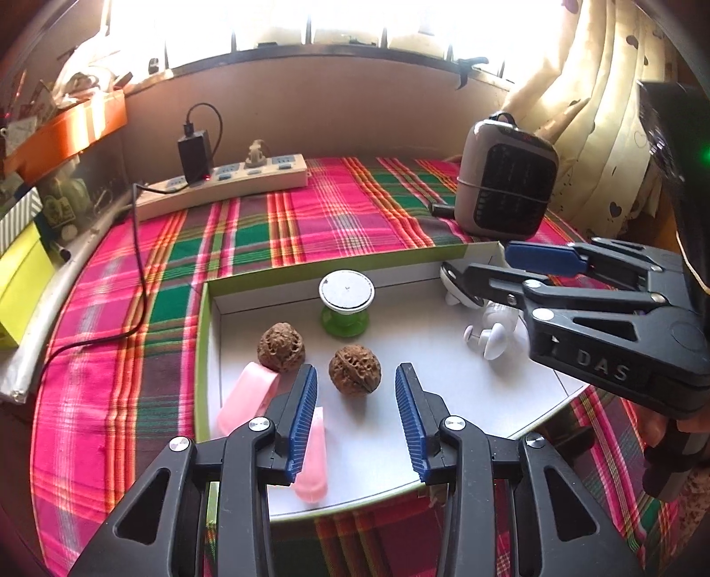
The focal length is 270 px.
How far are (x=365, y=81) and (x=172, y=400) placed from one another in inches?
21.42

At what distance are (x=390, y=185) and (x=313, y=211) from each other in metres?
0.136

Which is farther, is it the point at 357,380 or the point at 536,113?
the point at 536,113

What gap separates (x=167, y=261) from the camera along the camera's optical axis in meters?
0.227

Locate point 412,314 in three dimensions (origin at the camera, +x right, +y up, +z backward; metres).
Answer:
(0.042, -0.009, -0.199)

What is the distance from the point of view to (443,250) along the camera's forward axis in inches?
8.06

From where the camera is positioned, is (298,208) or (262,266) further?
(298,208)

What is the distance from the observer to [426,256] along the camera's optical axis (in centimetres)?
20.3

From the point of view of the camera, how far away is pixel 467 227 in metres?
0.274

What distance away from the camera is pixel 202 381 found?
0.400 ft

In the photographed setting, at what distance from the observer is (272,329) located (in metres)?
0.152

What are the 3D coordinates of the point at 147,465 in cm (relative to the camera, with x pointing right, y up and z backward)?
(-12.6, -9.9, -10.7)

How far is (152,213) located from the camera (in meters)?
0.285

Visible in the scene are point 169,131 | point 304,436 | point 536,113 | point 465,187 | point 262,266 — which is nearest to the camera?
point 304,436

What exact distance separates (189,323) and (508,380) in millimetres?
238

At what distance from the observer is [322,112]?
41.4 centimetres

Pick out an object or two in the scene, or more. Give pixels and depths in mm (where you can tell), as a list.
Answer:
- grey heater [506,178]: 226 mm
- curtain [599,111]
- white power strip [222,187]: 302 mm

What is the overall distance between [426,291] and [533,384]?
113 mm
